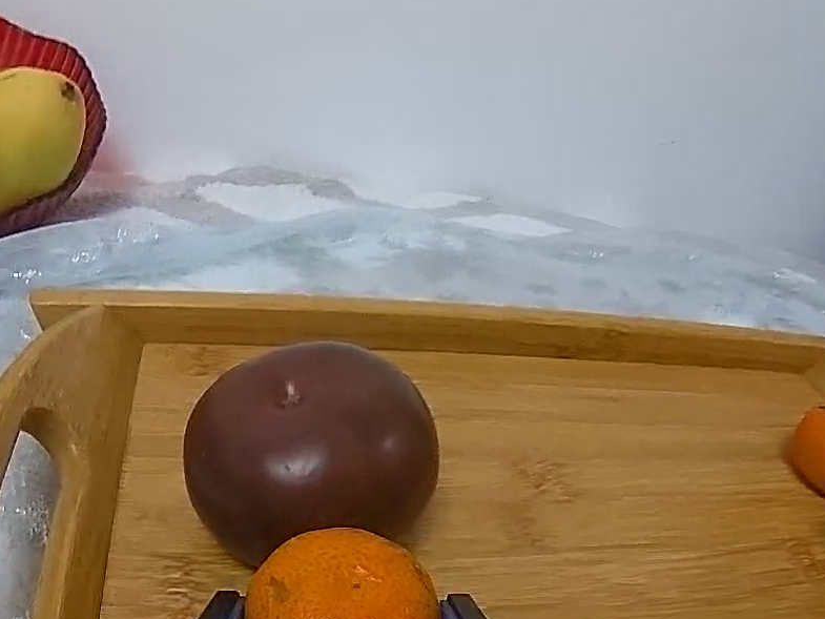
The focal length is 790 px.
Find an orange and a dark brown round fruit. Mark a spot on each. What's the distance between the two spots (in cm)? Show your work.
Orange: pixel (343, 614), depth ~ 13.7 cm
Dark brown round fruit: pixel (308, 434), depth ~ 18.8 cm
Offset in the image plane ~ 3.2 cm
Depth offset = 18.8 - 13.7 = 5.1 cm
Straight-line distance = sqrt(offset in the image plane**2 + depth offset**2) = sqrt(3.2**2 + 5.1**2) = 6.0 cm
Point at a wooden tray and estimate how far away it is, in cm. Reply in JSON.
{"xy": [617, 500], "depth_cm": 24.5}
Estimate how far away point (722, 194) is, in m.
0.644
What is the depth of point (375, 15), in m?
0.534
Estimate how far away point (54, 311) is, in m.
0.274
